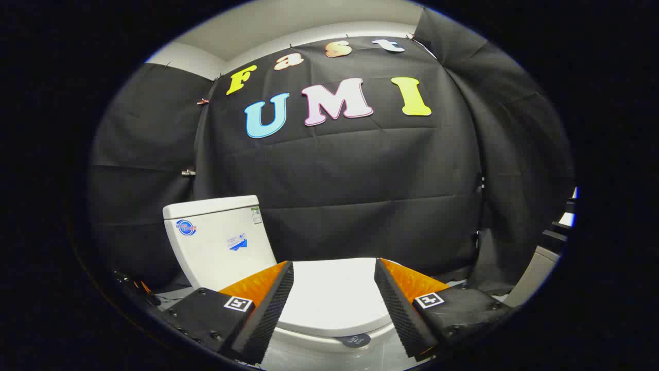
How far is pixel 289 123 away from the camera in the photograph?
81.6cm

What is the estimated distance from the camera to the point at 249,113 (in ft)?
2.857

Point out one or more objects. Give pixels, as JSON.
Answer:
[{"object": "small dark round tag", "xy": [355, 340]}]

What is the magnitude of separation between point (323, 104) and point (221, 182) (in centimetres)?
81.5

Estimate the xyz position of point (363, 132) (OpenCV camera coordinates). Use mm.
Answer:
(139, -322, 741)

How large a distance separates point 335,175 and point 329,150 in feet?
0.466

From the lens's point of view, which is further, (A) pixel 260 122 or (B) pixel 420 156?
(A) pixel 260 122

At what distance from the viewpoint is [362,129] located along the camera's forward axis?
2.436 feet

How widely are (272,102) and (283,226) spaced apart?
837mm

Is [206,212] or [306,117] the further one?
[306,117]

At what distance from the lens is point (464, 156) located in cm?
63.6

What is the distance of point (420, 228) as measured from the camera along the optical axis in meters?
0.688

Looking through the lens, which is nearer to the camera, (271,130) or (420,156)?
(420,156)

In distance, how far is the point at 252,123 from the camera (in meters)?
0.864

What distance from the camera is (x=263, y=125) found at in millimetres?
848

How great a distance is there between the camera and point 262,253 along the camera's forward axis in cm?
43.8

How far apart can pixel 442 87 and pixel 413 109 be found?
31.6 cm

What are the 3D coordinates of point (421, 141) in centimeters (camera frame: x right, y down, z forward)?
(41.1, -27.2, 68.8)
